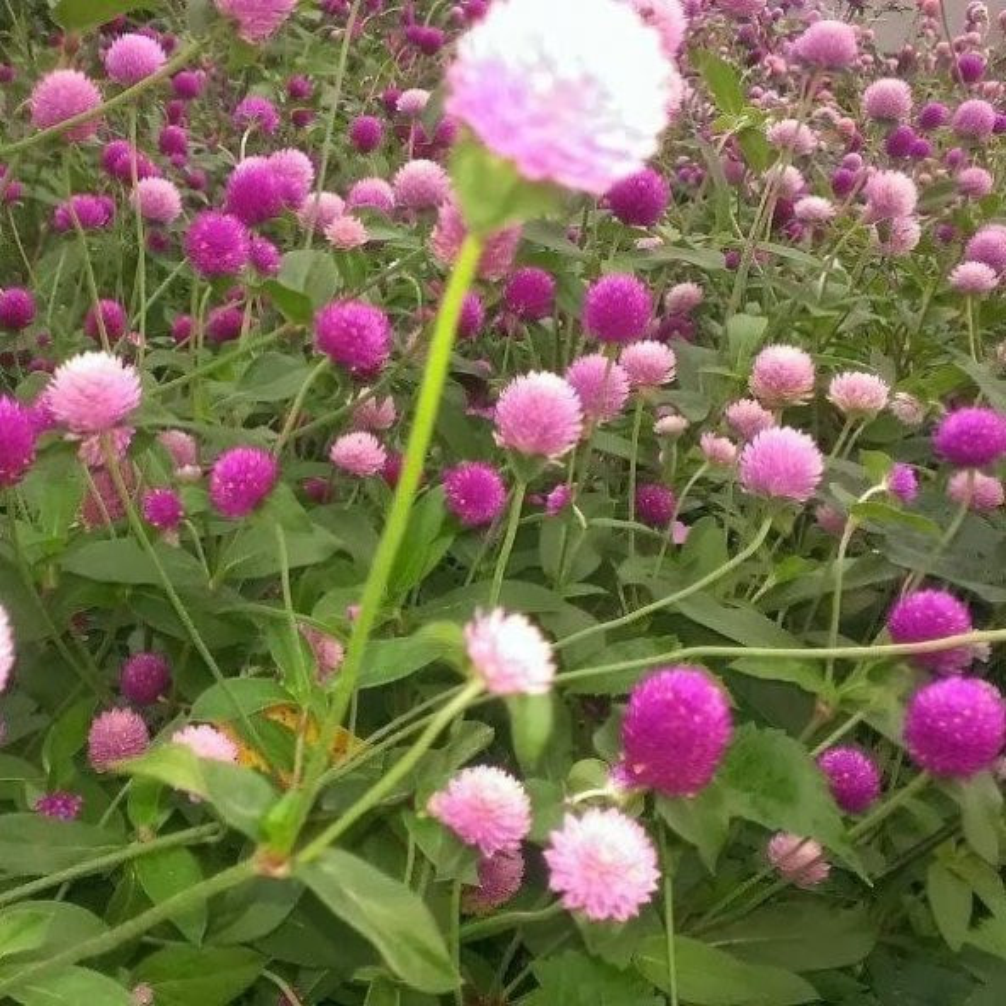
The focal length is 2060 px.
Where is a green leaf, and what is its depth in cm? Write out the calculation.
Location: (383, 918)
Edges: (318, 859), (456, 986)
Apparent span = sqrt((456 - 318)^2 + (986 - 859)^2) = 188 px
Real span: about 3.0 cm
Depth = focal length * real span / apparent span = 2060 * 3.0 / 188 = 32.9 cm
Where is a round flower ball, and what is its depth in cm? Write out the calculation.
Location: (675, 731)
Edges: (661, 792), (690, 666)
Apparent span = sqrt((690 - 661)^2 + (792 - 666)^2) = 129 px
Real span: about 2.5 cm
Depth = focal length * real span / apparent span = 2060 * 2.5 / 129 = 39.9 cm
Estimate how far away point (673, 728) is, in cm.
39.4
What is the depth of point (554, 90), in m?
0.260
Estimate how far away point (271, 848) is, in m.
0.323
